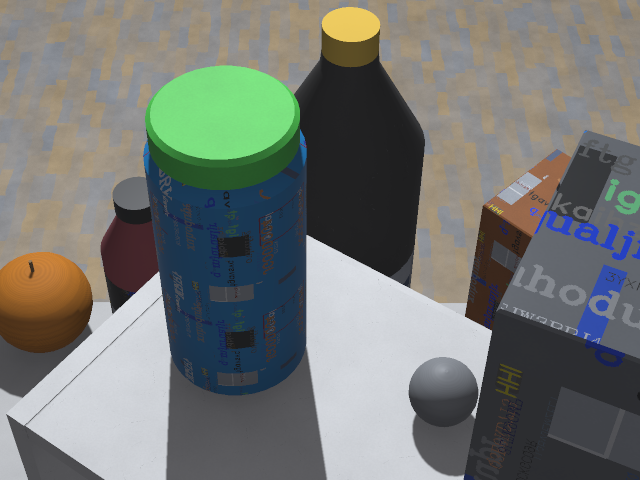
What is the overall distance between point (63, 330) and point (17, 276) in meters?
0.05

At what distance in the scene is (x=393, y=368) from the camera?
51.1 centimetres

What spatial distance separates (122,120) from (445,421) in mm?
1544

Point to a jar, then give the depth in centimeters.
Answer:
(229, 225), 41.5 centimeters

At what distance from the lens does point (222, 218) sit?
41.2cm

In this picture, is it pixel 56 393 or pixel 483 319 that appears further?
pixel 483 319

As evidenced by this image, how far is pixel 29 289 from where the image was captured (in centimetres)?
77.8

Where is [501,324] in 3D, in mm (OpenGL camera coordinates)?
(44, -20, -273)

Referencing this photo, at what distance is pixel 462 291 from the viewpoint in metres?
1.68

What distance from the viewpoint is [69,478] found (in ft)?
1.77

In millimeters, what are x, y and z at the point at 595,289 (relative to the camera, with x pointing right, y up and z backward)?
(67, -12, -275)

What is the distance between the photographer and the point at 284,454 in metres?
0.48

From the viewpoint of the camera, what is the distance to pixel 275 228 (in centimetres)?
42.6

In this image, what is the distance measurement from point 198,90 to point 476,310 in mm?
350

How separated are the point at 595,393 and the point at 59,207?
1.60 m

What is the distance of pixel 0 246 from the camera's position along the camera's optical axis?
68.37 inches

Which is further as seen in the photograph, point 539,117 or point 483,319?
point 539,117

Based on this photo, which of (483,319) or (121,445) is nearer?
(121,445)
